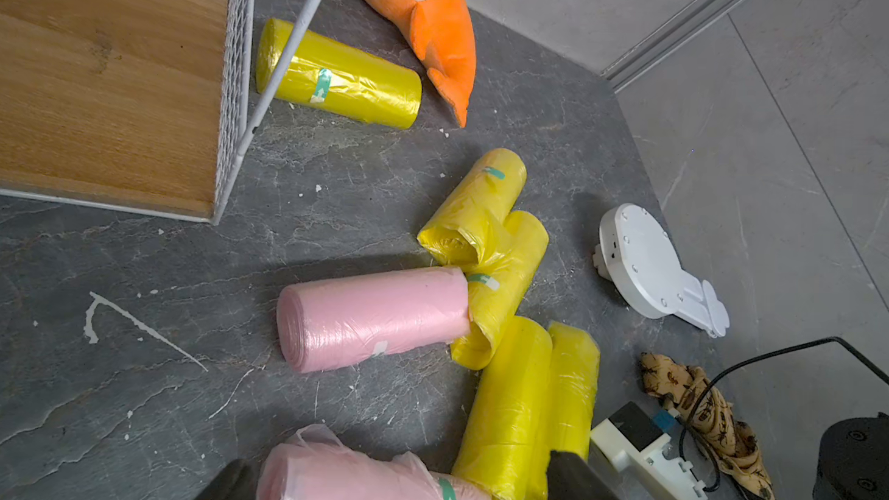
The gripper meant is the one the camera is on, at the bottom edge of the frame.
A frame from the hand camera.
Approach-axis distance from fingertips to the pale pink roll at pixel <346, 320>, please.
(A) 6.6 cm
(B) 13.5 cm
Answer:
(B) 13.5 cm
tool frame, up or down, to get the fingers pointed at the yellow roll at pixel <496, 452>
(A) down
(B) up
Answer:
(A) down
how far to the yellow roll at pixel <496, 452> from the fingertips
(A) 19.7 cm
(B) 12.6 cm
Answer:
(A) 19.7 cm
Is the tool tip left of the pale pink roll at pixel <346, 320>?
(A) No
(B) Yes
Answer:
(A) No
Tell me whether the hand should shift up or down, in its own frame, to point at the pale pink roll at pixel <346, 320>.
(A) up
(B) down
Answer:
(B) down
